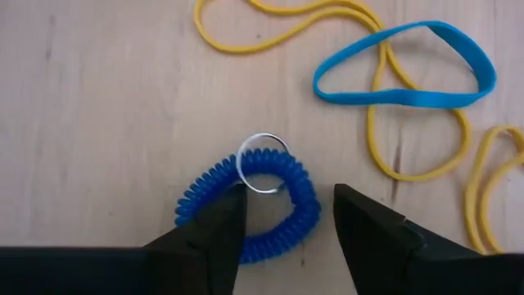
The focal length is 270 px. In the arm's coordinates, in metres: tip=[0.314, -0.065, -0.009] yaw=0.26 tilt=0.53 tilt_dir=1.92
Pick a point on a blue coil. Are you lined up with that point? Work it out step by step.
Blue coil: at (266, 245)
Spot straight below the gripper: (288, 196)
Gap right in the picture ≈ -0.009 m
Gap up in the picture ≈ -0.019 m
Picture right, in the arm's axes = (cos(yaw), sin(yaw)) = (cos(0.26), sin(0.26)) = (0.966, 0.257)
Picture up, in the arm's axes = (-sin(yaw), cos(yaw)) = (-0.257, 0.966)
Move = gap right · picture right + gap up · picture up = -0.009 · (0.966, 0.257) + (-0.019) · (-0.257, 0.966) = (-0.004, -0.021) m
Target = tip + move = (0.314, -0.065) + (-0.004, -0.021) = (0.310, -0.086) m
Distance to move = √((-0.004)² + (-0.021)²) = 0.021 m
Lined up (within 0.02 m)? 0.021 ≥ 0.02, so no
